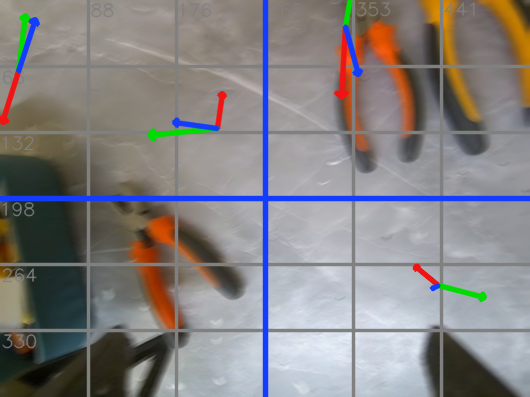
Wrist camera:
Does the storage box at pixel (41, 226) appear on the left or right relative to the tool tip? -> left
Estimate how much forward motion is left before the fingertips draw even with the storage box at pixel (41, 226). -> 19.9 centimeters
